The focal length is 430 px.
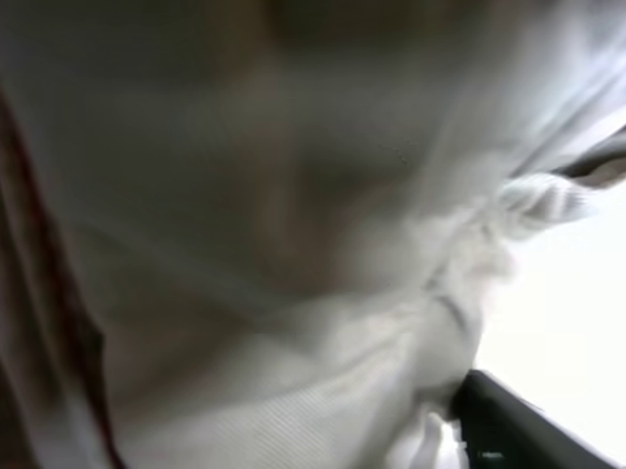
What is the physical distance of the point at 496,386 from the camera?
3.11 inches

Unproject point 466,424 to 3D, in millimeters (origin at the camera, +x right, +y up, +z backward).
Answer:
(32, -40, -86)

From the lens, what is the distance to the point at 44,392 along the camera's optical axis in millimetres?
87

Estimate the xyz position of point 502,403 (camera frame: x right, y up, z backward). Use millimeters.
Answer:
(33, -30, -72)

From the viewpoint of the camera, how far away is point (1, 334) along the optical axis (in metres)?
0.09

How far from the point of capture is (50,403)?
0.09m

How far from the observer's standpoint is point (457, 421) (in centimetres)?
9.3

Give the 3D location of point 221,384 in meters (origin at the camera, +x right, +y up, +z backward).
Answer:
(-0.019, -0.031, -0.087)

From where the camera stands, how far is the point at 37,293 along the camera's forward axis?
86 mm

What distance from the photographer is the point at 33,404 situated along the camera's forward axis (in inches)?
3.42

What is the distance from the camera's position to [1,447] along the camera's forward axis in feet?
0.28

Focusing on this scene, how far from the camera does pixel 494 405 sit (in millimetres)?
72
